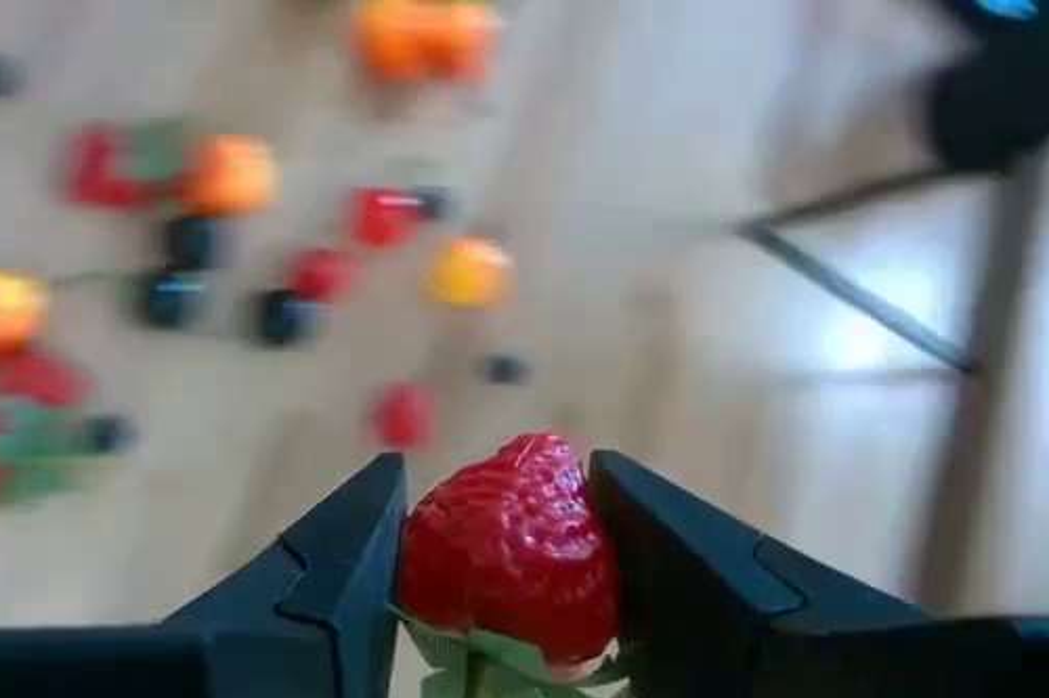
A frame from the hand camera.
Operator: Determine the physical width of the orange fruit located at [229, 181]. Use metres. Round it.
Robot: About 0.03 m.
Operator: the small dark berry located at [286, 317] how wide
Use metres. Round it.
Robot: About 0.02 m.
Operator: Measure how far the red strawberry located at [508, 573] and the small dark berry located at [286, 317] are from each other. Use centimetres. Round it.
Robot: About 20 cm.
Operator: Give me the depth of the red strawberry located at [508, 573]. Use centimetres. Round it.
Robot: About 8 cm.
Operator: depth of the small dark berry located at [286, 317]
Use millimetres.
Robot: About 263 mm.
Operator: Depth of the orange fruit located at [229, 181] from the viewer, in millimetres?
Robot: About 253 mm.
